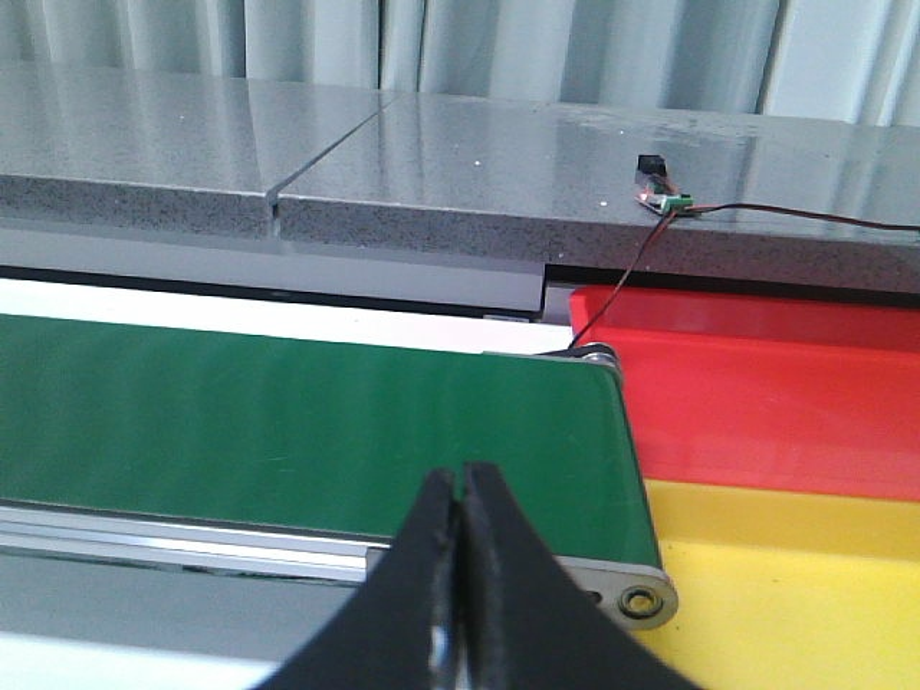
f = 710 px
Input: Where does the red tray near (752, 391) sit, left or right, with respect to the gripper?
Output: right
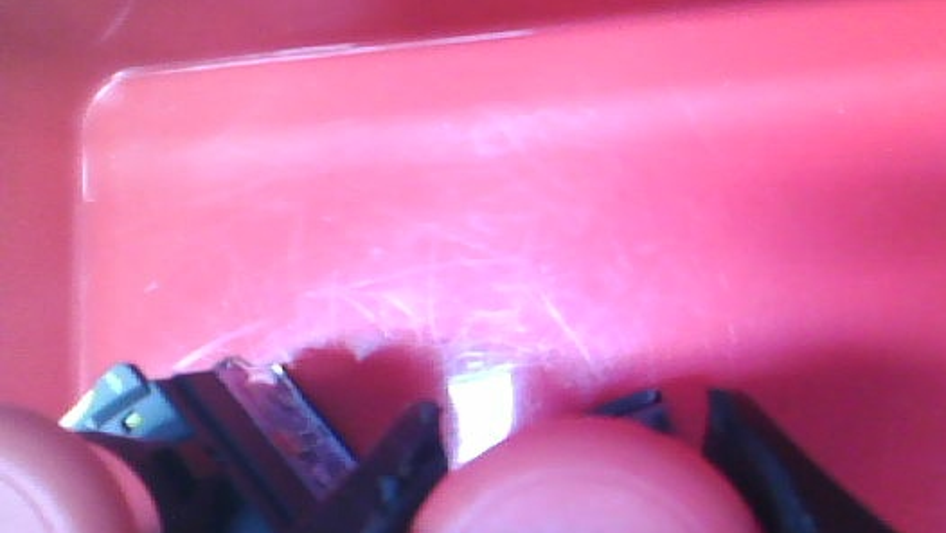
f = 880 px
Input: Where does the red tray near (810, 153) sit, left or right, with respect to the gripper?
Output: right
